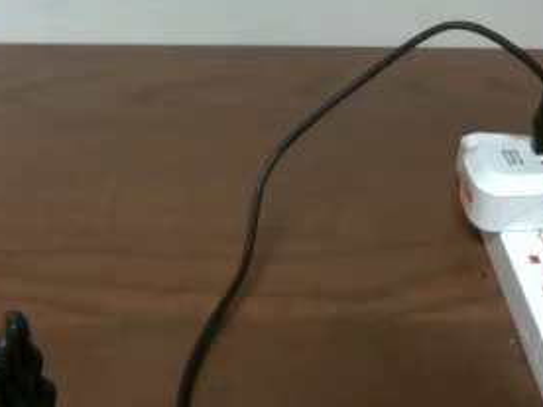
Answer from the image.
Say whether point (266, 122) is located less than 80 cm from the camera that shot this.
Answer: Yep.
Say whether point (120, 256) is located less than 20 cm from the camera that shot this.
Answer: Nope.
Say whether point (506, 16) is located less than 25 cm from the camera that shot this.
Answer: Nope.
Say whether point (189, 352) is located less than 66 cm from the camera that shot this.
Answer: Yep.
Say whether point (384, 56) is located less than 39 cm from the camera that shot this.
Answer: Nope.
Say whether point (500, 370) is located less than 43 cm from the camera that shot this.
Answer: Yep.
